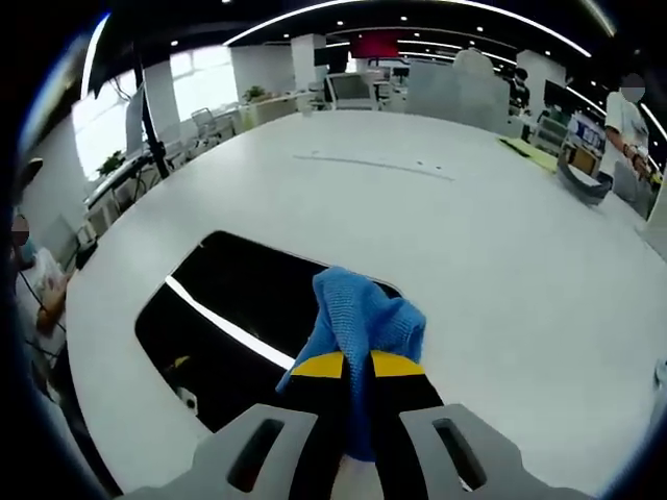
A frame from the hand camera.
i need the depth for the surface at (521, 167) Around 37.1 centimeters.
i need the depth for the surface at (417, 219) Around 23.0 centimeters.
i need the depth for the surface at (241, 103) Around 370.5 centimeters.
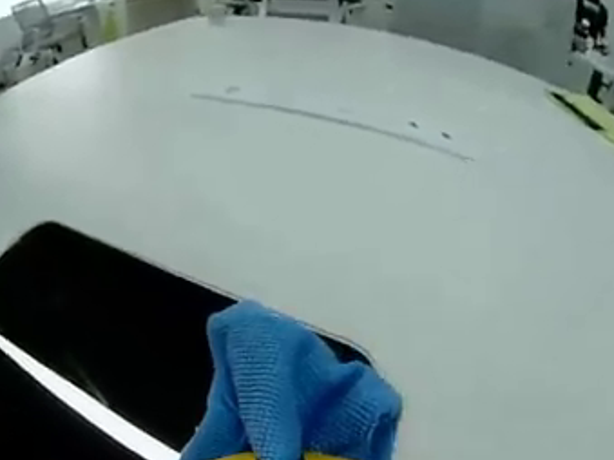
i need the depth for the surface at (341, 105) Around 38.2 centimeters.
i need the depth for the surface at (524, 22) Around 72.4 centimeters.
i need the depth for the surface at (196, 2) Around 368.1 centimeters.
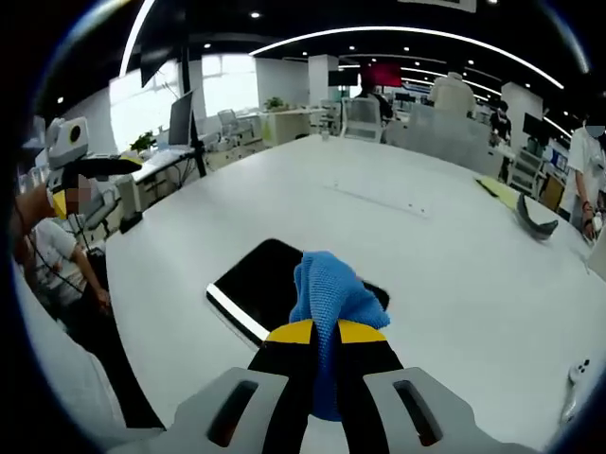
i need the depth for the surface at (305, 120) Around 385.4 centimeters.
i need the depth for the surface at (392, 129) Around 213.4 centimeters.
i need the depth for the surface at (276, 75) Around 448.9 centimeters.
